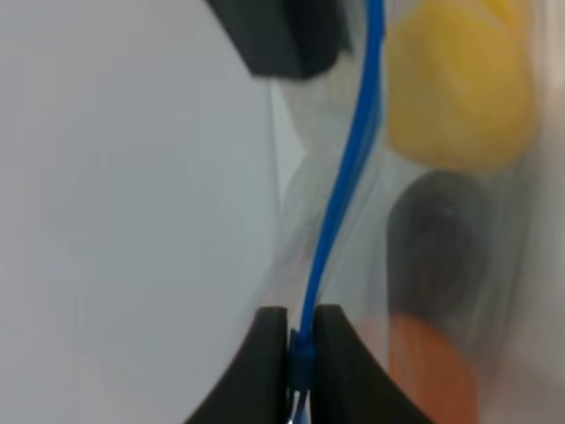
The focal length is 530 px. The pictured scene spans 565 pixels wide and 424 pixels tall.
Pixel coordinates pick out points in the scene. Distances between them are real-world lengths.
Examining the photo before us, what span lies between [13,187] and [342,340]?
37.8 centimetres

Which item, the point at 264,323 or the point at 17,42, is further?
the point at 17,42

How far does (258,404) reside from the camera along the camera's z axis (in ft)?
0.272

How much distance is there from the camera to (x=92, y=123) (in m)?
0.406

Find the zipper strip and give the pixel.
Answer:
[342, 193]

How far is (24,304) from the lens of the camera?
0.404 metres

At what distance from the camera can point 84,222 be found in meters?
0.405

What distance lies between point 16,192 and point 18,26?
0.428 ft

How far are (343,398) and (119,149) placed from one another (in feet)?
1.137

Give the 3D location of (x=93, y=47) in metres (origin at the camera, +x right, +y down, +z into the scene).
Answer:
(-0.147, -0.127, 0.408)

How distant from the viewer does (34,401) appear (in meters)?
0.398

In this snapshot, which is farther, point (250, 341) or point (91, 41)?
point (91, 41)

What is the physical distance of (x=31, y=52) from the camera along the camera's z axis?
0.421 m

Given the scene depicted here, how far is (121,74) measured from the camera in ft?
1.298

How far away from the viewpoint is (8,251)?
405 millimetres

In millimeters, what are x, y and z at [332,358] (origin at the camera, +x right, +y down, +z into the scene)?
(8, 26, 96)

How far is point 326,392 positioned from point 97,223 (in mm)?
339
